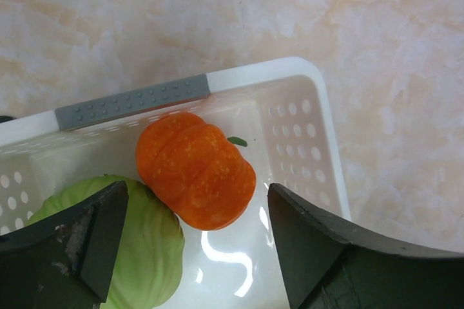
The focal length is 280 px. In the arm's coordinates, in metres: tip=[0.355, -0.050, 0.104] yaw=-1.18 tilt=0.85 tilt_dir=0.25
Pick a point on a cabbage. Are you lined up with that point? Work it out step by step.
Cabbage: pixel (147, 270)
Going straight down, the gripper lands at: (194, 189)
Error right in the picture ≈ -0.026 m
Error up in the picture ≈ -0.044 m
Picture right, in the arm's axes = (cos(yaw), sin(yaw)) = (cos(-1.18), sin(-1.18)) = (0.381, -0.925)
Picture up, in the arm's axes = (-sin(yaw), cos(yaw)) = (0.925, 0.381)
Move = error right × picture right + error up × picture up = -0.026 × (0.381, -0.925) + (-0.044) × (0.925, 0.381) = (-0.051, 0.007) m
Goal = tip + move = (0.355, -0.050) + (-0.051, 0.007) = (0.304, -0.043) m
Length of the move = √((-0.051)² + 0.007²) = 0.051 m
Lined up (within 0.02 m)? 0.051 ≥ 0.02, so no
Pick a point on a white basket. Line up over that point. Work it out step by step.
White basket: pixel (7, 163)
Going straight down, the gripper lands at: (194, 189)
Error right in the picture ≈ -0.118 m
Error up in the picture ≈ 0.012 m
Picture right, in the arm's axes = (cos(yaw), sin(yaw)) = (cos(-1.18), sin(-1.18)) = (0.381, -0.925)
Picture up, in the arm's axes = (-sin(yaw), cos(yaw)) = (0.925, 0.381)
Move = error right × picture right + error up × picture up = -0.118 × (0.381, -0.925) + 0.012 × (0.925, 0.381) = (-0.034, 0.114) m
Goal = tip + move = (0.355, -0.050) + (-0.034, 0.114) = (0.321, 0.064) m
Length of the move = √((-0.034)² + 0.114²) = 0.119 m
Lined up before the move (within 0.02 m)? 0.119 ≥ 0.02, so no
